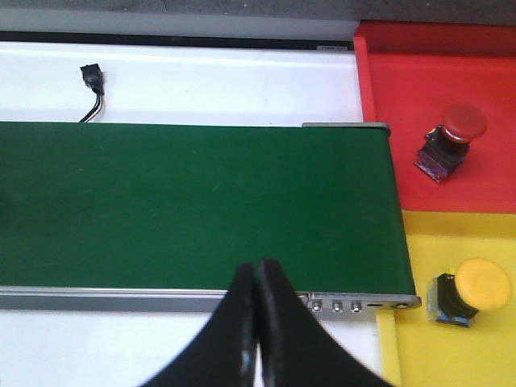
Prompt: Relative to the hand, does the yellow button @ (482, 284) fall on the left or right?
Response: Confirmed: right.

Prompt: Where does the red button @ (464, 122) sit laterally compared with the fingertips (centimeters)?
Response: Estimate: 17.7 centimeters to the right.

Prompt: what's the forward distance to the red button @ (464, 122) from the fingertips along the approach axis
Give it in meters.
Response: 0.248 meters ahead.

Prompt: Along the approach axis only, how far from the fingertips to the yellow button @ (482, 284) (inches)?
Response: 5.5 inches or so.

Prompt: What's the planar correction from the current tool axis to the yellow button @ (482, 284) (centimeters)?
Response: Go 15.3 centimeters to the right and 9.1 centimeters down.

